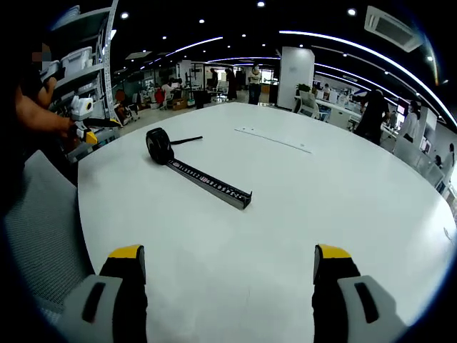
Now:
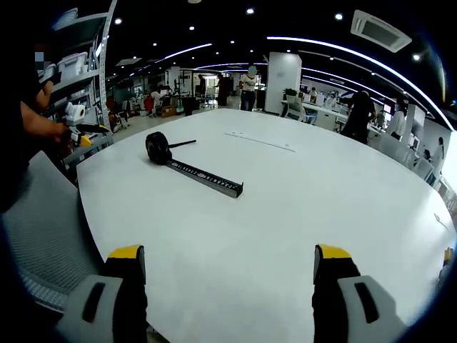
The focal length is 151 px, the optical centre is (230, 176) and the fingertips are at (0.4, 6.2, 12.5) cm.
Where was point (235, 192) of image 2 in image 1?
[239, 197]
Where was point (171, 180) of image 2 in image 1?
[172, 181]
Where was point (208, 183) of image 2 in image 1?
[211, 188]
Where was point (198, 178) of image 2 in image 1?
[201, 182]
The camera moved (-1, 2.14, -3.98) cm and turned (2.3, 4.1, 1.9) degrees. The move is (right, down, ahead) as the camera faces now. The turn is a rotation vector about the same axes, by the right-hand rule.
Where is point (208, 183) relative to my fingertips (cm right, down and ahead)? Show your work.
Match in image 1: (211, 188)
Lens distortion: small
Corrected for the turn = (211, 188) rotated by (-2.3, -4.1, -1.9) degrees = (200, 195)
Shift in y = 195 - 183 = 12 px
Pixels from centre = 195 - 176 = 19 px
Depth = (focal length · move down - pixels from centre · move ahead) / shift = (151 · 2.14 - 19 · (-3.98)) / 12 = (323.14 - (-75.62)) / 12 = 398.76 / 12 = 33.2 cm
Right of the camera = (x - centre x) · depth / focal length = (208 - 230) · 33.2 / 151 = -4.8 cm
Down from the camera = (y - centre y) · depth / focal length = (183 - 176) · 33.2 / 151 = 1.5 cm
From the fingertips = (right, down, depth) - fingertips = (-4.8, 1.5, 33.2) - (0.4, 6.2, 12.5) = (-5.2, -4.7, 20.7) cm
Between the fingers? no
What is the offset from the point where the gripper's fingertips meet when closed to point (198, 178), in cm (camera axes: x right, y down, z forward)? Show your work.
Match in image 1: (201, 182)
Lens distortion: too large to triangulate
Estimated depth ≈ 33.6 cm
Right of the camera = (x - centre x) · depth / focal length = (198 - 230) · 33.6 / 151 = -7.1 cm
Down from the camera = (y - centre y) · depth / focal length = (178 - 176) · 33.6 / 151 = 0.4 cm
From the fingertips = (right, down, depth) - fingertips = (-7.1, 0.4, 33.6) - (0.4, 6.2, 12.5) = (-7.5, -5.8, 21.1) cm
Between the fingers? no
